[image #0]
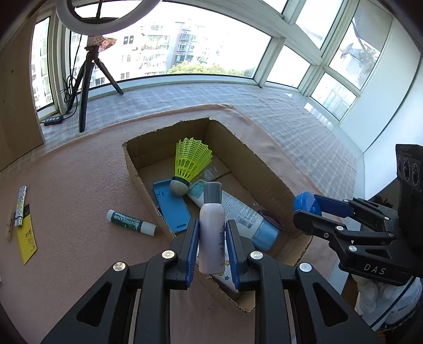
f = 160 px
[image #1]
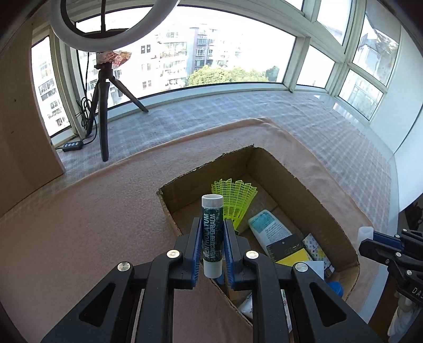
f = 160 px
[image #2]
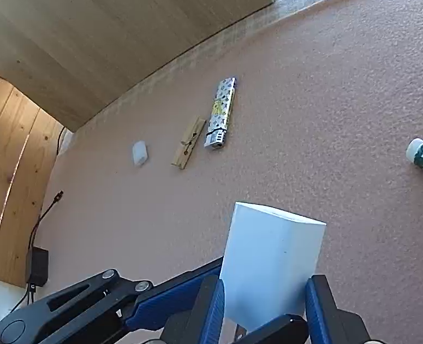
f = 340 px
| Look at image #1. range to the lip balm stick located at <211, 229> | 10.9 centimeters |
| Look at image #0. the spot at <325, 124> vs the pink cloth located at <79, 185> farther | the spot at <325, 124> |
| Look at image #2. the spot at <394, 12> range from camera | 24.3 centimeters |
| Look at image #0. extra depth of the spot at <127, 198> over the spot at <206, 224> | 10.6 centimeters |
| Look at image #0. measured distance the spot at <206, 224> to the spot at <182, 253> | 3.4 centimeters |
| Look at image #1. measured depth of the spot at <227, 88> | 52.1 centimeters |
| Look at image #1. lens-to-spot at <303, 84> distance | 80.2 centimeters |
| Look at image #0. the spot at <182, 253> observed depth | 8.0 centimeters |
